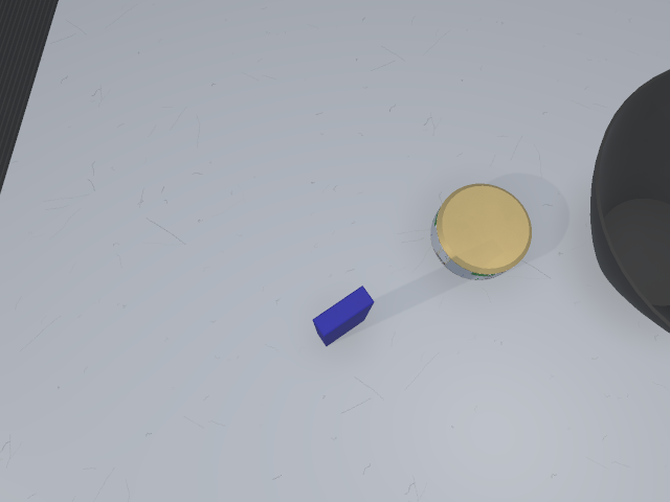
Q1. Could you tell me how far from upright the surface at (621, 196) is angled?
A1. About 32 deg

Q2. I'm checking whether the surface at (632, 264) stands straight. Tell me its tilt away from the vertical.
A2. About 90 deg

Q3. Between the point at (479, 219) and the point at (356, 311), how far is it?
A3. About 7 in

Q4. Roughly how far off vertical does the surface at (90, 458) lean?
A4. About 90 deg

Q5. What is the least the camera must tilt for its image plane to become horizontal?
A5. About 15 deg

